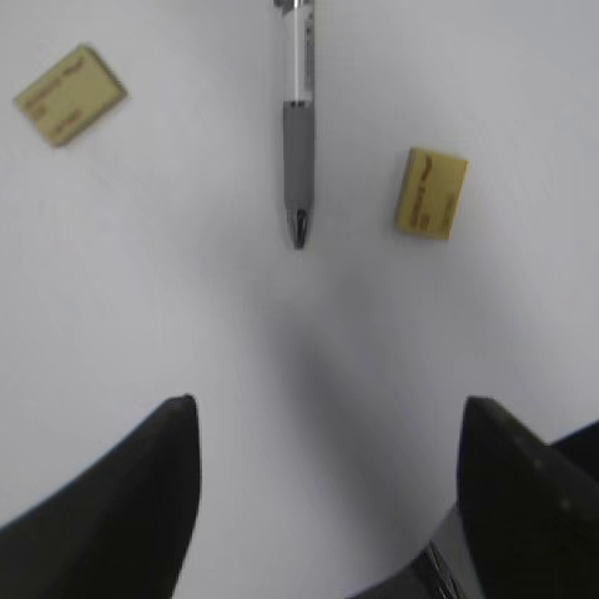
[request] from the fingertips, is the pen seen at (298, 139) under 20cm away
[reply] Yes.
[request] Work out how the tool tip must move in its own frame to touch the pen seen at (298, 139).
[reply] Left 1.0cm / up 4.1cm / forward 13.7cm.
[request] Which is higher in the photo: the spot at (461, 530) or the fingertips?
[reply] The fingertips.
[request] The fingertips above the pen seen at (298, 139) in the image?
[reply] No.
